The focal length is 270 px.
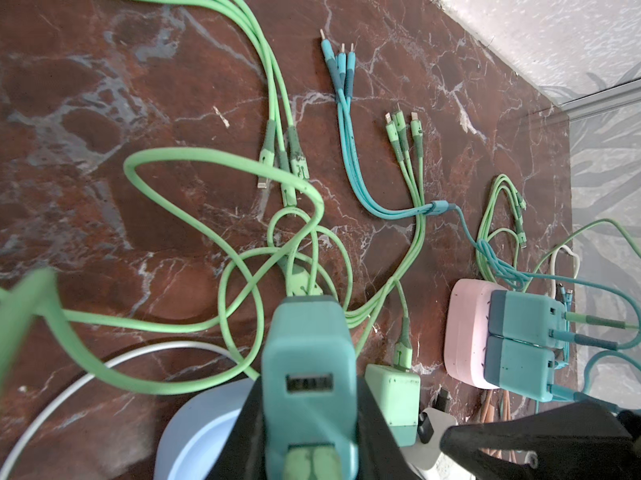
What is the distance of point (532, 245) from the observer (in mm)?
432

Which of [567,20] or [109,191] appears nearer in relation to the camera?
[109,191]

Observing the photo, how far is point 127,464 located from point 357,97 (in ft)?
0.83

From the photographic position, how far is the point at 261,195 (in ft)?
0.54

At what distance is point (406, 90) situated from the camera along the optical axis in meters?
0.25

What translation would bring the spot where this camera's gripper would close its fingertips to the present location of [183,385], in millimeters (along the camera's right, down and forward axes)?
(-66, 18, 39)

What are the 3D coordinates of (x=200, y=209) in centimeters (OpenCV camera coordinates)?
(-6.5, -1.6, 14.3)

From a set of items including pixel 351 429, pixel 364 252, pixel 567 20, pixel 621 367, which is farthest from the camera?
pixel 621 367

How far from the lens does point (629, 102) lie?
1.763 feet

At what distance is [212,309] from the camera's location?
0.478ft

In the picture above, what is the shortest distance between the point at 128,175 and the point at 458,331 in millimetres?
287

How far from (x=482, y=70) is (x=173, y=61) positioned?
0.36m

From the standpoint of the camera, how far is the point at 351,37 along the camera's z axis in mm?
210

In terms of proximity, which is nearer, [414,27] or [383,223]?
[383,223]

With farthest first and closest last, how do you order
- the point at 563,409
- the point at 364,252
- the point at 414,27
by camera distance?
1. the point at 414,27
2. the point at 364,252
3. the point at 563,409

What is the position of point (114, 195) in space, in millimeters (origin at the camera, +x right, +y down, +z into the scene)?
(-95, -19, 121)

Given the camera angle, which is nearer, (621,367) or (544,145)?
(544,145)

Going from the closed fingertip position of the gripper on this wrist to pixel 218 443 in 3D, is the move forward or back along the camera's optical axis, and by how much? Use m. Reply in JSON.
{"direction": "forward", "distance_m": 0.029}

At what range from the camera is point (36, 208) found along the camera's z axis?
0.347 ft

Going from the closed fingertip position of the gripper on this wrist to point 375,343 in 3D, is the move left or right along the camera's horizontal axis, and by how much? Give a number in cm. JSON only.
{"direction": "right", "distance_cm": 4.8}

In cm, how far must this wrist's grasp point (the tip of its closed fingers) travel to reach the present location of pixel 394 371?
12.5

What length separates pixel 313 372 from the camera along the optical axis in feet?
0.24

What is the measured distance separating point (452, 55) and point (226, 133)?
28.2 centimetres

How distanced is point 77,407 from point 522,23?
22.43 inches

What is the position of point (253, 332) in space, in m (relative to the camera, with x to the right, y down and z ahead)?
(-0.040, 0.051, 0.159)

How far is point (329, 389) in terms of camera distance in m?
0.07

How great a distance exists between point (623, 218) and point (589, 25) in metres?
0.38
